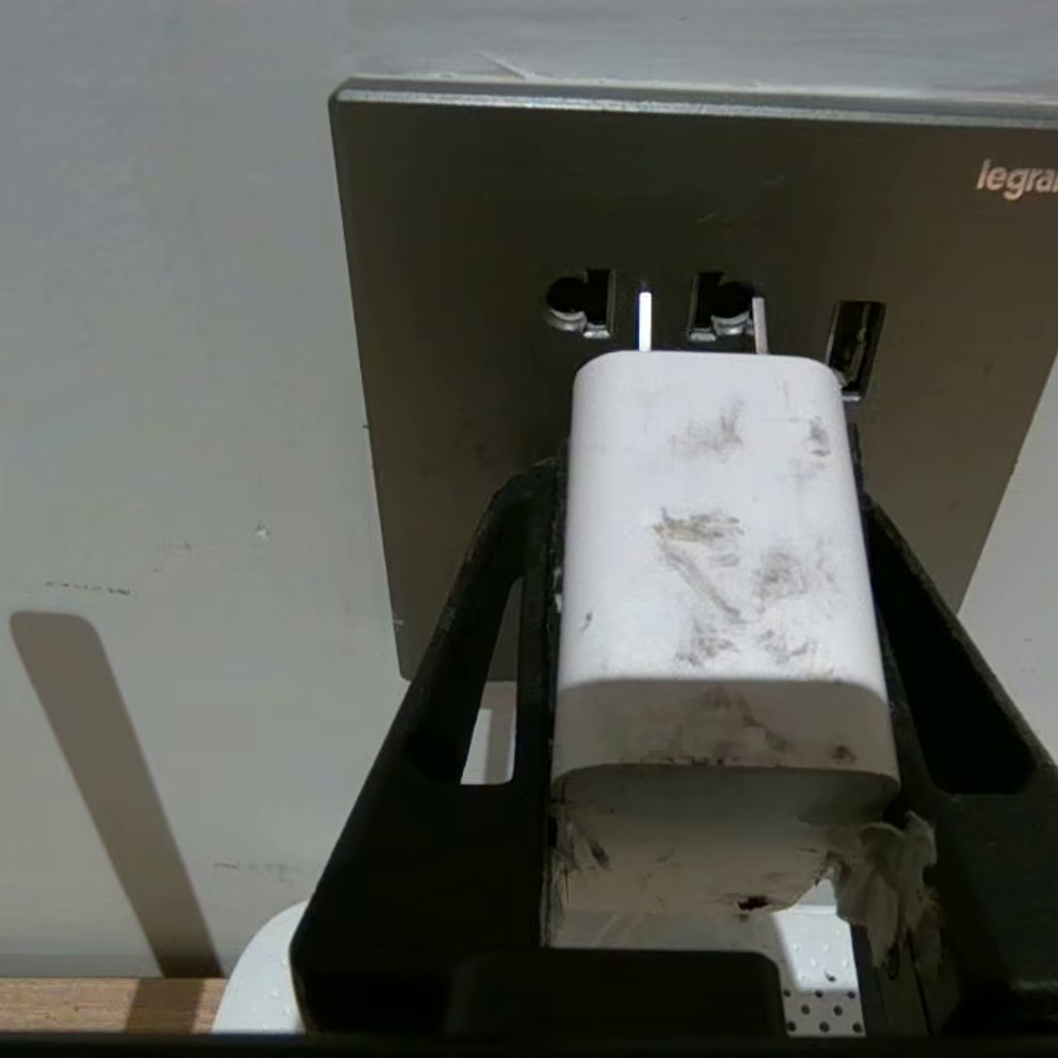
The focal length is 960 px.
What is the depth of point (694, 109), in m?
0.104
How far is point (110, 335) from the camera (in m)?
0.131
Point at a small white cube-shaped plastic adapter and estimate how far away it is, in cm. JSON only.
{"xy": [725, 758], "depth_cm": 8.3}
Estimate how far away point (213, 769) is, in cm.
19.3
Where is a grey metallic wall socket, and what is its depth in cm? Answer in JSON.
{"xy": [901, 210], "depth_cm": 11.1}
